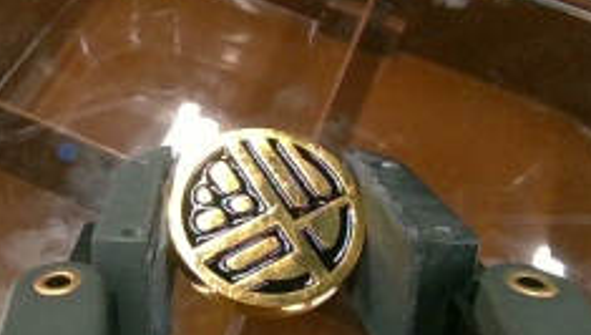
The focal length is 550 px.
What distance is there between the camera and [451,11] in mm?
219

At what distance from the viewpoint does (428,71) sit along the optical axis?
0.800ft

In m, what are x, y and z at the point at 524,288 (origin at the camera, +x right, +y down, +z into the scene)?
(0.029, 0.015, 0.075)

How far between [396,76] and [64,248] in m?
0.15

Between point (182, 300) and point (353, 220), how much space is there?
4.09 inches

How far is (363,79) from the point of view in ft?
0.77

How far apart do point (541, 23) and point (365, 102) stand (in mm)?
68

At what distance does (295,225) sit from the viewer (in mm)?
92

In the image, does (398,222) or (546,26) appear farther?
(546,26)

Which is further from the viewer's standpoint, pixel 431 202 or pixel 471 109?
pixel 471 109

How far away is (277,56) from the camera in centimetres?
23.5

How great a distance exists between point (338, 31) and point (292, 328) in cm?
12.8

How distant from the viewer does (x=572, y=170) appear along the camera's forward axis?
232 millimetres

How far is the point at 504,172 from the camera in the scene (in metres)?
0.23

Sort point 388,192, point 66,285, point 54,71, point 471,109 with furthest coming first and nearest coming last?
point 471,109
point 54,71
point 388,192
point 66,285

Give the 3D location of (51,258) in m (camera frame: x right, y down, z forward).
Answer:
(-0.083, 0.031, 0.176)

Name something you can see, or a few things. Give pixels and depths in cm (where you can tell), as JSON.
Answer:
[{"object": "round knob", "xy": [265, 222]}, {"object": "brown translucent plastic tray", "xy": [494, 23], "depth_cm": 21.9}]

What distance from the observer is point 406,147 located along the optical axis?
224 millimetres
